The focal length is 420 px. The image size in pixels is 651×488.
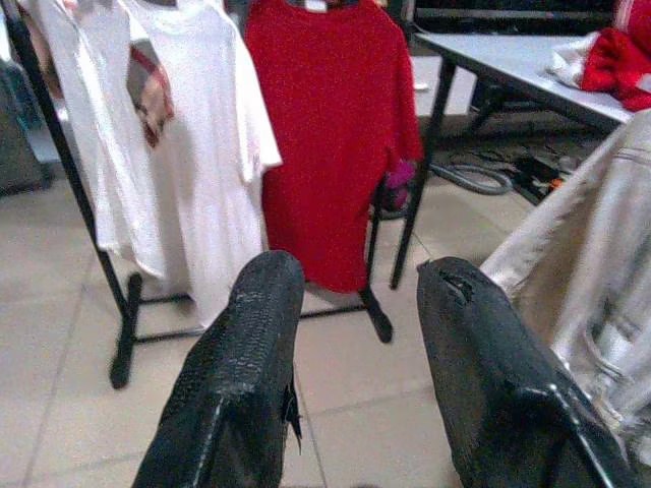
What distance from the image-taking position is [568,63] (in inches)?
25.16

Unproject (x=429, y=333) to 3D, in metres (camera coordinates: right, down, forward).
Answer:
(0.022, 0.020, 0.093)

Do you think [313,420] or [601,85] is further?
[313,420]

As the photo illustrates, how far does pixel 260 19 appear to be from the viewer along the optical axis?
2.648ft

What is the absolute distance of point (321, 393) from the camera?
93.7 centimetres

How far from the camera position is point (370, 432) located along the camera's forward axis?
88.2 cm

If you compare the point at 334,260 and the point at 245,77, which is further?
the point at 334,260

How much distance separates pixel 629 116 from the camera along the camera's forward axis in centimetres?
51.1

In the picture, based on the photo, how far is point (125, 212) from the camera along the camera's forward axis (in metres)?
0.827

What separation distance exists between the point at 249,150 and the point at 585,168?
52.7cm

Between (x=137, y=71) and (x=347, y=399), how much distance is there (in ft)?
2.499

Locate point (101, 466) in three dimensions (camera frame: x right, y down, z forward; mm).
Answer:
(-437, 421, 791)

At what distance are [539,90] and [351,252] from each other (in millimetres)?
557

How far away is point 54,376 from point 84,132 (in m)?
0.542

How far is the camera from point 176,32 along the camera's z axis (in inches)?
27.66

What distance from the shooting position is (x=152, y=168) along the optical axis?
798 millimetres

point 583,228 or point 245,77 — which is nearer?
point 583,228
